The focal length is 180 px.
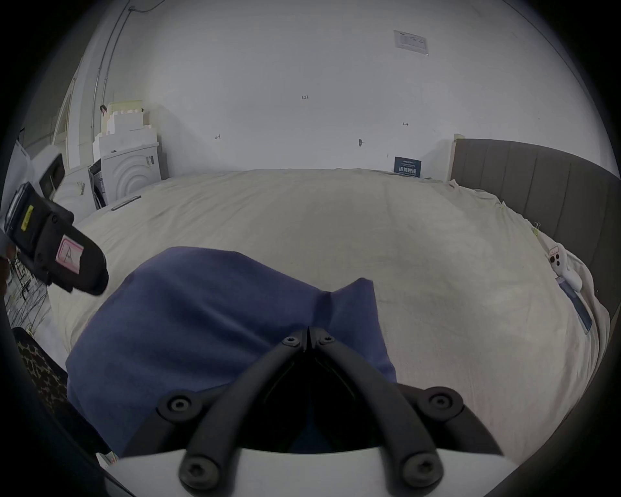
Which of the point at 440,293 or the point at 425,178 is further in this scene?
the point at 425,178

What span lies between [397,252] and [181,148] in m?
1.719

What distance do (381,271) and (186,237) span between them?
29.6cm

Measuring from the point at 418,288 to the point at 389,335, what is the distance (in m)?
0.071

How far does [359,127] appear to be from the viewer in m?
0.920

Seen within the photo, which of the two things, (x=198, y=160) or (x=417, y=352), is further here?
(x=198, y=160)

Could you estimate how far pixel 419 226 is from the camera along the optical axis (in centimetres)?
29.4

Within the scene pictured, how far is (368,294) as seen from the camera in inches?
5.91

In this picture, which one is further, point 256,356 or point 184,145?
point 184,145

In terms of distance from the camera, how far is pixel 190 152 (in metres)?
1.147

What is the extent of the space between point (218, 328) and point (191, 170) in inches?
62.67

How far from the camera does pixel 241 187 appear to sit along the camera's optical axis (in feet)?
1.721

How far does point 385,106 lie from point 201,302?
48.99 inches

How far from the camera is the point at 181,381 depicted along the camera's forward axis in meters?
0.089

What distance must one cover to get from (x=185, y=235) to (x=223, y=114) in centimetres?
123.0

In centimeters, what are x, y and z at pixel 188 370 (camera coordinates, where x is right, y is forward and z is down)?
(-9.1, 9.7, 9.0)

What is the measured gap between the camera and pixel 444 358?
10.3 centimetres

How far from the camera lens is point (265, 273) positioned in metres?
0.167

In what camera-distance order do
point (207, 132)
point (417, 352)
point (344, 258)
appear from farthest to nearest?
point (207, 132) > point (344, 258) > point (417, 352)

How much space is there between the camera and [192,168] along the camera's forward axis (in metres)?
1.213

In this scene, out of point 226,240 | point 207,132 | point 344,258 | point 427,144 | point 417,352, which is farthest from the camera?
point 207,132

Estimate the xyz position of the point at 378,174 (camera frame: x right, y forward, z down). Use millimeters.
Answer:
(331, 818, -368)

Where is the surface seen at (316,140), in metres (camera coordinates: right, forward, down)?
(0.032, 1.005, -0.666)
